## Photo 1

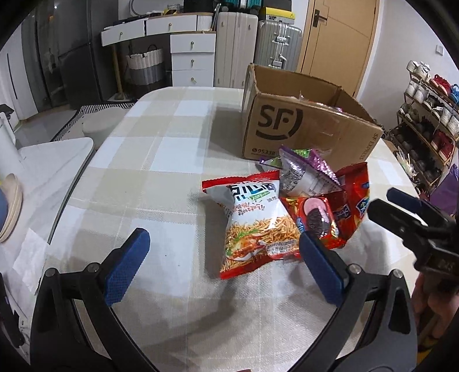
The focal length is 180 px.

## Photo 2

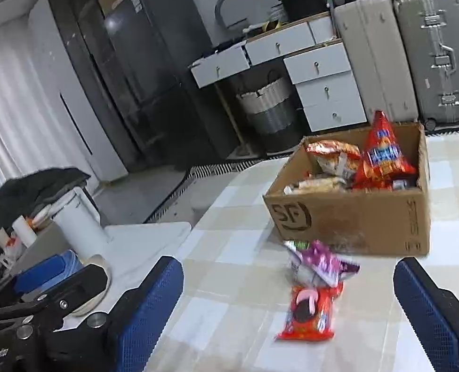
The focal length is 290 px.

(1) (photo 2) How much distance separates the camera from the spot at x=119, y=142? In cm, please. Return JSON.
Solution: {"value_cm": 323.8}
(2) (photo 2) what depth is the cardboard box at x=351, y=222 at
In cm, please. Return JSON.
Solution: {"value_cm": 33.4}
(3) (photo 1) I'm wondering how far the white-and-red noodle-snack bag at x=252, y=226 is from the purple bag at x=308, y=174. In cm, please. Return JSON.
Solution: {"value_cm": 10.7}
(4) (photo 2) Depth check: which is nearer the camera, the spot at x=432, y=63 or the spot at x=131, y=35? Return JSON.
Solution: {"value": "spot at x=432, y=63"}
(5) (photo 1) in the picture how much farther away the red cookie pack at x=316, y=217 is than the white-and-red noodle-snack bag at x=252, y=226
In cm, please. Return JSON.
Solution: {"value_cm": 3.6}
